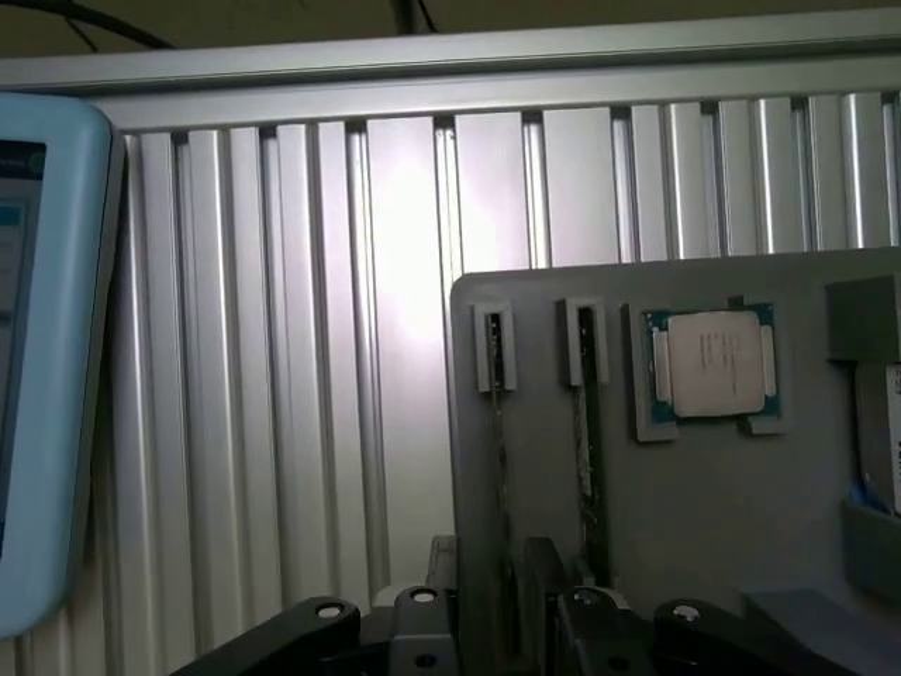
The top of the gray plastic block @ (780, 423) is 1.9 cm above the table.
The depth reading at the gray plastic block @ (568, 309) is 21.9 cm.
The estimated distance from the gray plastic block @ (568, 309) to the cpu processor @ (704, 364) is 6.1 cm.
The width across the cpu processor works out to 5.2 cm.
